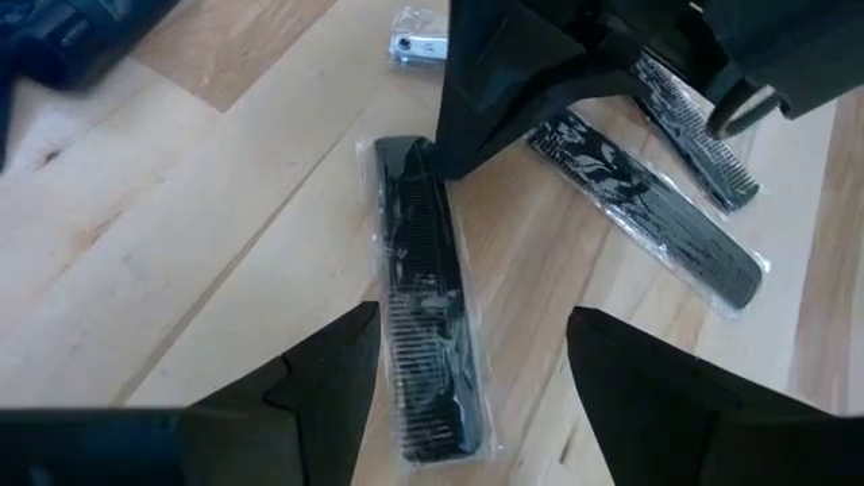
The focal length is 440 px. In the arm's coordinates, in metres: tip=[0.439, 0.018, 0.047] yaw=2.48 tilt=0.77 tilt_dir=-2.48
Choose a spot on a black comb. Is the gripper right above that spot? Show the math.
Black comb: at (434, 369)
Where the gripper would land: (425, 351)
Gap right in the picture ≈ 0.004 m
Gap up in the picture ≈ -0.006 m
Picture right, in the arm's axes = (cos(yaw), sin(yaw)) = (cos(2.48), sin(2.48)) = (-0.789, 0.614)
Picture up, in the arm's axes = (-sin(yaw), cos(yaw)) = (-0.614, -0.789)
Move = gap right · picture right + gap up · picture up = 0.004 · (-0.789, 0.614) + (-0.006) · (-0.614, -0.789) = (0.001, 0.007) m
New position = tip + move = (0.439, 0.018) + (0.001, 0.007) = (0.440, 0.025) m
Length of the move = √(0.001² + 0.007²) = 0.007 m
Lined up (within 0.02 m)? 0.007 < 0.02, so yes
